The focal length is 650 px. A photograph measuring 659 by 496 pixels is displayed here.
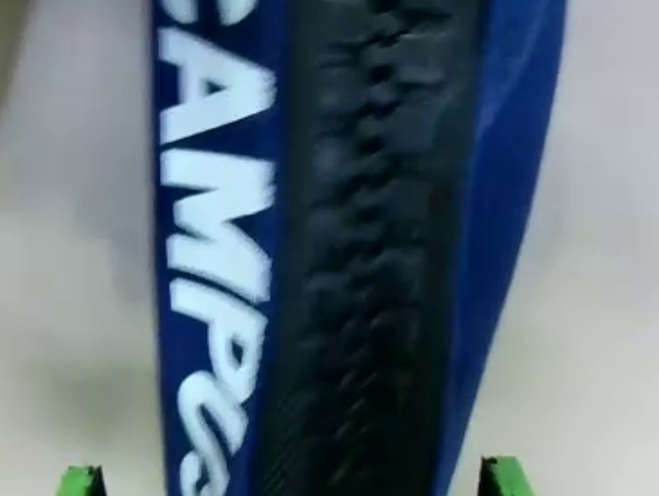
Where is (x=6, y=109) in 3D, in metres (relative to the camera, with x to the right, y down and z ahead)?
(-0.082, -0.038, 0.152)

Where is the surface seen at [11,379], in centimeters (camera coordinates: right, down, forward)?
(-9.4, 3.8, 17.5)

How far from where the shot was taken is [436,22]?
0.277 feet

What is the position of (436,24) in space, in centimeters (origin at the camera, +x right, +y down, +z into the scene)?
(1.5, -3.0, 8.5)

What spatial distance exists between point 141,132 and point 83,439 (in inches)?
3.72

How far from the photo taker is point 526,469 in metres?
0.202

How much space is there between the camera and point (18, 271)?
166mm

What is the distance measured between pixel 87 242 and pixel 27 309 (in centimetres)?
2.7

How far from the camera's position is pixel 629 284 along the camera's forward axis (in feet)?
0.609

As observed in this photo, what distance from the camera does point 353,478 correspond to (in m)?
0.101

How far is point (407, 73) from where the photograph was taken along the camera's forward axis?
0.086 m

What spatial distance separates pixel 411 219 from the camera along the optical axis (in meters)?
0.092

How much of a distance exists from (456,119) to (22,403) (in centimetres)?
15.5

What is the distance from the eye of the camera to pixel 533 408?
0.639ft

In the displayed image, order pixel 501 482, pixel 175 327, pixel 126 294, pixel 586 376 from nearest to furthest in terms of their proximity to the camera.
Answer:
pixel 501 482, pixel 175 327, pixel 126 294, pixel 586 376

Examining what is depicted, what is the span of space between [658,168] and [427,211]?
0.391ft

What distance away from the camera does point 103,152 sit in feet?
0.522

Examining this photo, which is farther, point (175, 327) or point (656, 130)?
point (656, 130)

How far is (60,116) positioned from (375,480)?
4.62 inches

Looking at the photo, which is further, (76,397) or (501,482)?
(76,397)

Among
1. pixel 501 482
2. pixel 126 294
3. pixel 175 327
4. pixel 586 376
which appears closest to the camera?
pixel 501 482

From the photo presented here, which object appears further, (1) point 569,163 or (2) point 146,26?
(1) point 569,163

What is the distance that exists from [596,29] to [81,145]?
0.458 feet
